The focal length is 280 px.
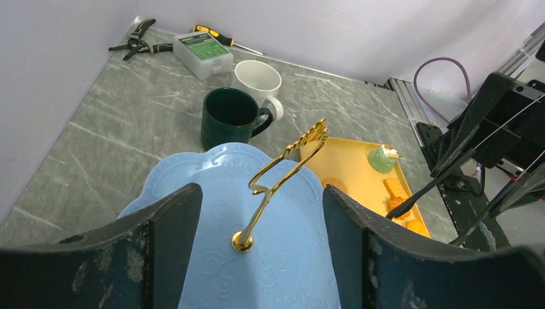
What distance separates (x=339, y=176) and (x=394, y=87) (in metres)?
0.436

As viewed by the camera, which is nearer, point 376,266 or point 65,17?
point 376,266

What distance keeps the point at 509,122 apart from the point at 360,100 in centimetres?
44.2

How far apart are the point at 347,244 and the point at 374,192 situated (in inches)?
18.04

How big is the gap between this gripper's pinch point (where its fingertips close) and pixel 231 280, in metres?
0.065

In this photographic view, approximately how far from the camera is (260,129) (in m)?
0.505

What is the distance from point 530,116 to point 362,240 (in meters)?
0.307

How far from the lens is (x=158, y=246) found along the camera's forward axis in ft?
0.305

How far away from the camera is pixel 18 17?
316 millimetres

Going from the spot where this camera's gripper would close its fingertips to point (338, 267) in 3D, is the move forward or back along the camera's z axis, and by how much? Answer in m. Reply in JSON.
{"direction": "back", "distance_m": 0.036}

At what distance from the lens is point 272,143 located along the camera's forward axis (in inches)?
21.00

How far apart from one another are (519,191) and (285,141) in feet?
1.179

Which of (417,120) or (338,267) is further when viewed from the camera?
(417,120)

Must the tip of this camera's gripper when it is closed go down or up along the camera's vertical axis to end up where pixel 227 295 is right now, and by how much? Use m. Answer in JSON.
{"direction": "down", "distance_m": 0.065}

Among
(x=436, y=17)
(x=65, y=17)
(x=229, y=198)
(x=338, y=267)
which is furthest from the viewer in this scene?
(x=436, y=17)

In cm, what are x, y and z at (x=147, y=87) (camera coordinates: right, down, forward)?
(-23.9, -13.2, 53.0)

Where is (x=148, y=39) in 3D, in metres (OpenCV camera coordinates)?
(-0.278, -0.263, 0.623)

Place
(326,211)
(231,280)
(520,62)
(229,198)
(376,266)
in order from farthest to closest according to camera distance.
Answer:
(520,62)
(229,198)
(231,280)
(326,211)
(376,266)

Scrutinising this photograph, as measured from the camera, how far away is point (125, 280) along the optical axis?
0.073 metres

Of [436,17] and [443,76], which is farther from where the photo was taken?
[443,76]

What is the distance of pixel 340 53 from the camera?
766 millimetres

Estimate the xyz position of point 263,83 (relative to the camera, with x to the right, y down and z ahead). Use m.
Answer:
(-0.015, -0.141, 0.539)

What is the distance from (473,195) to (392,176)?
0.653ft

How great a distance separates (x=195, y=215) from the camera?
13.7 centimetres

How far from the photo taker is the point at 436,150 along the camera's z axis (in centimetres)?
63.9

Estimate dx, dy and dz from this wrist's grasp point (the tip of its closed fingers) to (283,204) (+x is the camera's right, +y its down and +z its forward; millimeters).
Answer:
(15, 19, 64)

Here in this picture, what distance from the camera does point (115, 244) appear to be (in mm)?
70
